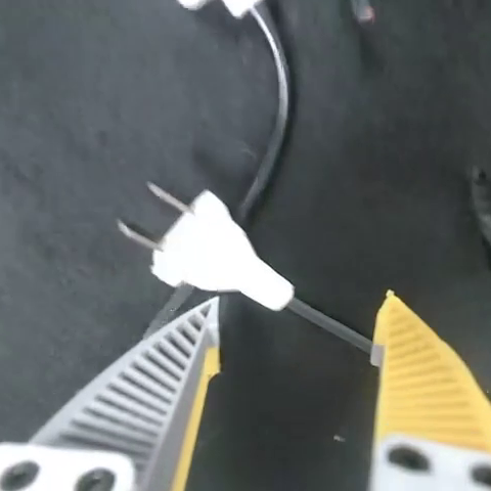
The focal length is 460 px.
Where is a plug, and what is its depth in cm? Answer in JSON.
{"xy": [207, 253], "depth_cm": 13.9}
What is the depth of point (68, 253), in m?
0.135
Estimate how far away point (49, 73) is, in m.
0.122
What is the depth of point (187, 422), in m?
0.096
